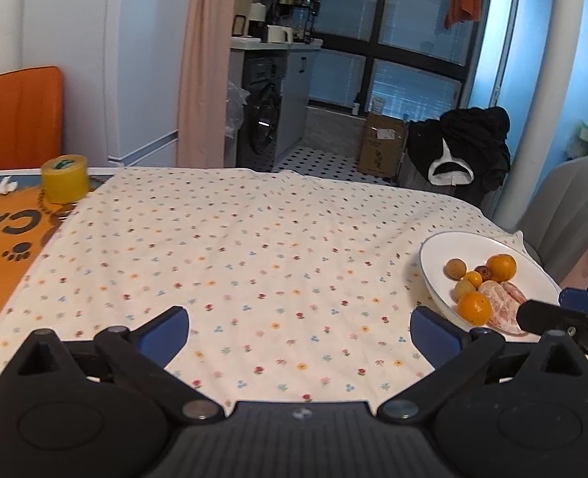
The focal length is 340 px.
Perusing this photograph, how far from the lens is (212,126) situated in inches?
50.60

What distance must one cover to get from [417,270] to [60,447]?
0.420 meters

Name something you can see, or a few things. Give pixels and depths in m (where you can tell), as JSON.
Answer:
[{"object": "orange chair", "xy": [15, 115]}, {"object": "yellow tape roll", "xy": [64, 177], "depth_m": 0.413}, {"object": "grey chair", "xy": [580, 197], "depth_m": 0.872}, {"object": "plate", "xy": [438, 250], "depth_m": 0.405}]

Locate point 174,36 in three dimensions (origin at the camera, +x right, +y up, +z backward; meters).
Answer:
(-0.405, 0.675, -0.953)

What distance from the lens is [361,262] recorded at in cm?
40.6

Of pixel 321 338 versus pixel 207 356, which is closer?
pixel 207 356

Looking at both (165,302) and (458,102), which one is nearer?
(165,302)

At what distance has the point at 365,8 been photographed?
227.4 cm

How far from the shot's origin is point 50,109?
0.754 meters

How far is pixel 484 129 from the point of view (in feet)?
3.738

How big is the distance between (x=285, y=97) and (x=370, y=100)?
34.29 inches

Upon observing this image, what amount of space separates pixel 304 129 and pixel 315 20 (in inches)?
38.30

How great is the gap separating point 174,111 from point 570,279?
5.360 ft

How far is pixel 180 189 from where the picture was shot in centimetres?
50.3

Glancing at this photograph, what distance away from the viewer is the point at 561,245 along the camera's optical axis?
34.45 inches

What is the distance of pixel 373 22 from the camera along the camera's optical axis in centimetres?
230.9

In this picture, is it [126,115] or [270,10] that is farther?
[270,10]

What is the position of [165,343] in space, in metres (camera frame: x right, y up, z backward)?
(-0.046, -0.038, -0.114)
